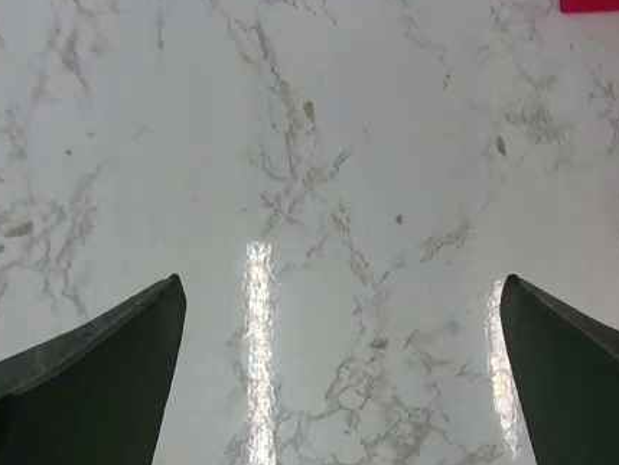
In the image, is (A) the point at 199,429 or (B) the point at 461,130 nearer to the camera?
(B) the point at 461,130

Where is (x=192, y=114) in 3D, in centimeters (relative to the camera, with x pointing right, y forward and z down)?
(-8.2, 40.1, -8.3)

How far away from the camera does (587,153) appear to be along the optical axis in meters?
0.339

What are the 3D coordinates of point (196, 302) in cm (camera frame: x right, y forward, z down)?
(-7.8, 40.4, 4.9)

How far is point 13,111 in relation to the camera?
0.437 metres

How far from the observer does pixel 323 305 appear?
0.382 metres

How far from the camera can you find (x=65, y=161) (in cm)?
42.7

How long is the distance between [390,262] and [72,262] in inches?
9.21

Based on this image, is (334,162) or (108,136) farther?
(108,136)

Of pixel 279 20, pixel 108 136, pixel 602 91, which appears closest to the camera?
pixel 602 91

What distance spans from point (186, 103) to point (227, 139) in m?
0.040

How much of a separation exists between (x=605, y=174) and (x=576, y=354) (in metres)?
0.279

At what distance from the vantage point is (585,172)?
1.113 ft

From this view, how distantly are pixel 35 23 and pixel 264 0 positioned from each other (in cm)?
18.0

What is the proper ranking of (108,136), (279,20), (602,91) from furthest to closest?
1. (108,136)
2. (279,20)
3. (602,91)

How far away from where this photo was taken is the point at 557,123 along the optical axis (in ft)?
1.123

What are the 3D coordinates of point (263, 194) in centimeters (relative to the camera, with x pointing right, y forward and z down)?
(-3.1, 39.0, -2.6)

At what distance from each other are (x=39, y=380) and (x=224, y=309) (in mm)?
314

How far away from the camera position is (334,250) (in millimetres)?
379

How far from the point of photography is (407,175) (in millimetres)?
366

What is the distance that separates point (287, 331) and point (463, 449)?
5.45 inches

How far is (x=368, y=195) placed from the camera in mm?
373

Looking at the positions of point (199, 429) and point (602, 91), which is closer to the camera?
point (602, 91)
